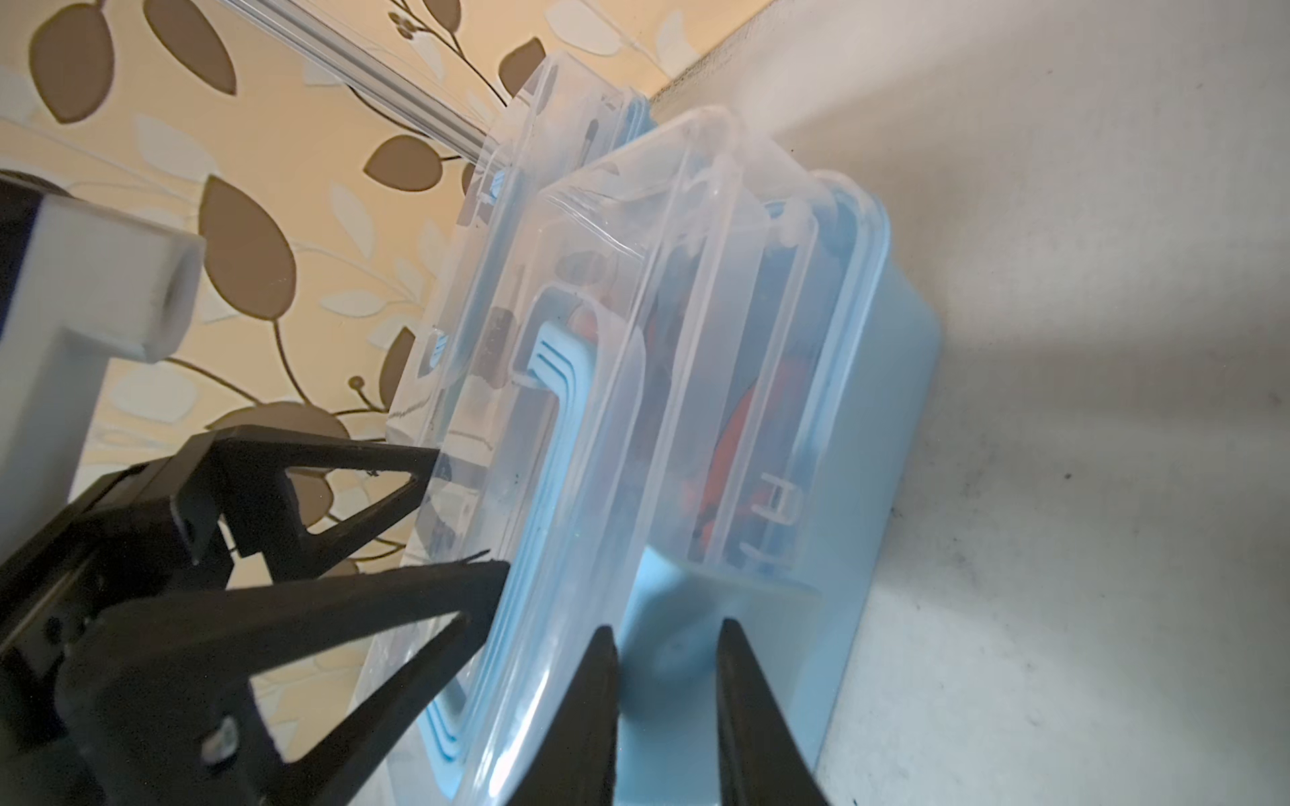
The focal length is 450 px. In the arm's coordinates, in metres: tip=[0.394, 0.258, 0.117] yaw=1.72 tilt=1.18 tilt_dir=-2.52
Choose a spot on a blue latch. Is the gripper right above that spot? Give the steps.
Blue latch: pixel (734, 600)
Where the gripper would land: (652, 656)
Error right in the picture ≈ 0.014 m
Error up in the picture ≈ 0.010 m
Picture right, in the arm's axes = (cos(yaw), sin(yaw)) = (cos(1.72), sin(1.72)) = (-0.149, 0.989)
Picture up, in the arm's axes = (-sin(yaw), cos(yaw)) = (-0.989, -0.149)
Move = error right × picture right + error up × picture up = 0.014 × (-0.149, 0.989) + 0.010 × (-0.989, -0.149) = (-0.012, 0.012) m
Target = tip + move = (0.394, 0.258) + (-0.012, 0.012) = (0.382, 0.270) m
Distance to move = √((-0.012)² + 0.012²) = 0.017 m
Lined up (within 0.02 m)? 0.017 < 0.02, so yes
